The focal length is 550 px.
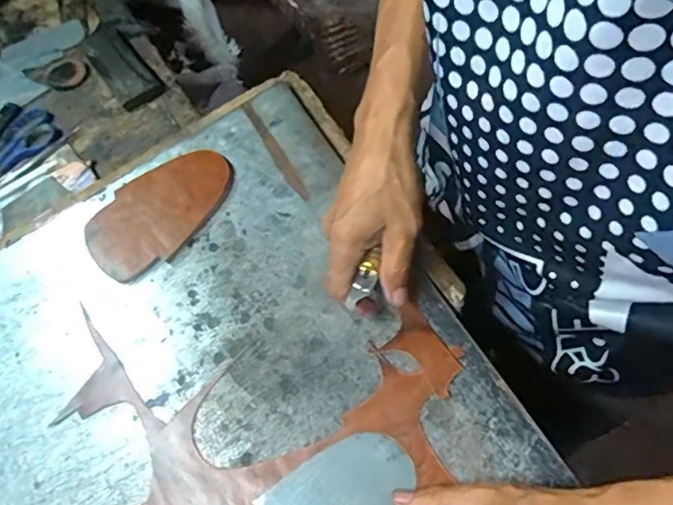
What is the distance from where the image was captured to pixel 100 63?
0.686m

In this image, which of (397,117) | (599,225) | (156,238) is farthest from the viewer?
(156,238)

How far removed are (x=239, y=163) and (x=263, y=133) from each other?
0.133ft

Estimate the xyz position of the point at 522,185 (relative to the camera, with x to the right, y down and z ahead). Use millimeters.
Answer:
(110, -40, 333)

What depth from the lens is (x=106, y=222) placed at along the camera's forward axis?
0.528 meters

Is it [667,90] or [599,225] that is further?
[599,225]

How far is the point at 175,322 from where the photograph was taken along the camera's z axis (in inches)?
18.85

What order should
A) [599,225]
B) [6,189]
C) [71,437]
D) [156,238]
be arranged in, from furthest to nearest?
1. [6,189]
2. [156,238]
3. [71,437]
4. [599,225]

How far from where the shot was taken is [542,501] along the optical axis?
34.1 cm

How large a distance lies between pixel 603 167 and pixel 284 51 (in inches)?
68.21

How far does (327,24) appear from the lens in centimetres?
165.5

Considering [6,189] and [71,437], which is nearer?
[71,437]

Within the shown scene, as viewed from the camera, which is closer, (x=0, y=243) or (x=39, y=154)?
(x=0, y=243)

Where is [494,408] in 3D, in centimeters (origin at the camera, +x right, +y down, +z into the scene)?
(11.5, 11.4, 40.9)

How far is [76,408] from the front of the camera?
45.4 centimetres

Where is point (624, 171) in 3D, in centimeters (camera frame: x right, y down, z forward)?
(14.1, -4.0, 27.8)

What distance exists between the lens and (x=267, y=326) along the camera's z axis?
466mm

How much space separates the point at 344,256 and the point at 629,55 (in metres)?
0.221

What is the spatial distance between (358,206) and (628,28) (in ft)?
0.669

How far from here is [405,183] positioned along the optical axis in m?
0.388

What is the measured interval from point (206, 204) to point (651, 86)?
1.251 feet

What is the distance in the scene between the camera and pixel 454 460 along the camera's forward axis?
400mm

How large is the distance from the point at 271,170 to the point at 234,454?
10.33 inches
